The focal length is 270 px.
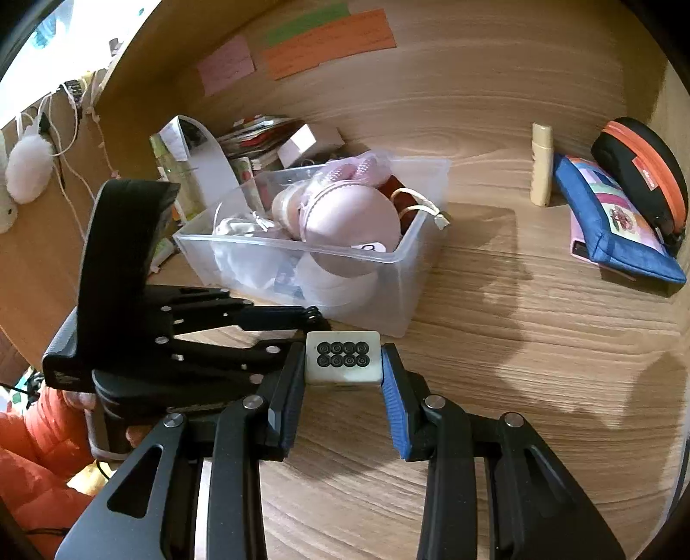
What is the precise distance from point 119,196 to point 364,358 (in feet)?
0.39

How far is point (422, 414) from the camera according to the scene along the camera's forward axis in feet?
0.24

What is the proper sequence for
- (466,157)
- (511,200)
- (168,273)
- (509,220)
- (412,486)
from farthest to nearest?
(168,273) → (466,157) → (511,200) → (509,220) → (412,486)

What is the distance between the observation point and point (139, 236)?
78 mm

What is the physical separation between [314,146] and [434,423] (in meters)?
0.35

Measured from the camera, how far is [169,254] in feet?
1.35

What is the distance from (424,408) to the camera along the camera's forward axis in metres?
0.07

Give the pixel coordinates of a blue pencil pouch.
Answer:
(616, 224)

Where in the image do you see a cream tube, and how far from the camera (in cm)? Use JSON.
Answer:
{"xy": [541, 163], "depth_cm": 21.3}

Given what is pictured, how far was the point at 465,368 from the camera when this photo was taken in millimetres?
147

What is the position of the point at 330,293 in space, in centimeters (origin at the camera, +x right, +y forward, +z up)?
(-0.6, 17.8, -0.5)

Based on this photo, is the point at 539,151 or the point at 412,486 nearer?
the point at 412,486

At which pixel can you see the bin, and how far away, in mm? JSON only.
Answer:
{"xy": [414, 241], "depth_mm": 137}

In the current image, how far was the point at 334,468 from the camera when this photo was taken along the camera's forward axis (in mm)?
121

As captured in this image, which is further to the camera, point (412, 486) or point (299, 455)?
point (299, 455)

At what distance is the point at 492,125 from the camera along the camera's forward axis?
0.25 metres

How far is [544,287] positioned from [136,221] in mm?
259

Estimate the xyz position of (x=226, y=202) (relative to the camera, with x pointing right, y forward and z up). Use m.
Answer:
(-0.143, 0.301, 0.106)

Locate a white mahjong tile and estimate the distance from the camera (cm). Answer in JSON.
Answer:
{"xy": [343, 360], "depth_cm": 11.1}

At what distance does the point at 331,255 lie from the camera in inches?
5.78

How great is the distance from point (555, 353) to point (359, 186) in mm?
168
